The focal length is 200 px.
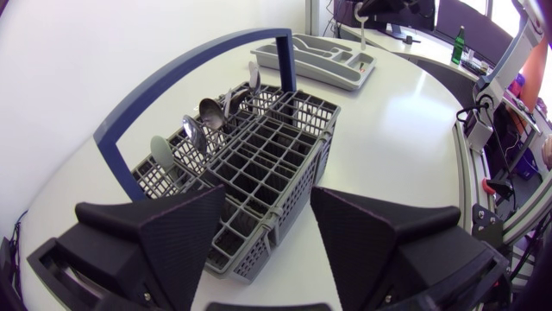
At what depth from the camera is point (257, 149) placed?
7.12 inches

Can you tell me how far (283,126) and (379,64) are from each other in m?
0.64

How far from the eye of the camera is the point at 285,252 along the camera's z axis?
0.21m

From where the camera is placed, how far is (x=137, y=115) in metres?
0.09

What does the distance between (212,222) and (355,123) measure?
1.211 ft

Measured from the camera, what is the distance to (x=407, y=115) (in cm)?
39.3

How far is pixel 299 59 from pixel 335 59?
0.386 feet

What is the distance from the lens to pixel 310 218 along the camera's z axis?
0.810 feet

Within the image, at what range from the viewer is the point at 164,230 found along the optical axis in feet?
0.15

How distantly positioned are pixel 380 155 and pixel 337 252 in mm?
297

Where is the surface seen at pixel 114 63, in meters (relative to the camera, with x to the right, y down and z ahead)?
(-0.477, -0.240, 0.432)

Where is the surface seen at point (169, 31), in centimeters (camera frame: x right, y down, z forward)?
(-34.8, -38.6, 54.9)

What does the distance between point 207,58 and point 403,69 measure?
780 millimetres

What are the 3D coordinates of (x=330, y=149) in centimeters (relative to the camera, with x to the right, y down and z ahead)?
(11.1, 1.6, 33.3)

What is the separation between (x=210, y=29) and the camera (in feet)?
2.25

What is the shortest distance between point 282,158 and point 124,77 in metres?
0.61

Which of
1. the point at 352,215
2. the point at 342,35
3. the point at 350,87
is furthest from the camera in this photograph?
the point at 342,35

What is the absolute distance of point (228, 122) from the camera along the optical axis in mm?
208

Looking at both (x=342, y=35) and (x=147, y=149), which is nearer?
(x=147, y=149)

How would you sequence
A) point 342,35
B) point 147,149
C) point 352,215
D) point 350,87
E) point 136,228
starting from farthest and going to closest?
point 342,35 > point 350,87 > point 147,149 > point 352,215 > point 136,228

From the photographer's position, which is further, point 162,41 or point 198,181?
point 162,41

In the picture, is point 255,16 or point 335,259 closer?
point 335,259

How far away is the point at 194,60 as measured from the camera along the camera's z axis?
0.345 feet
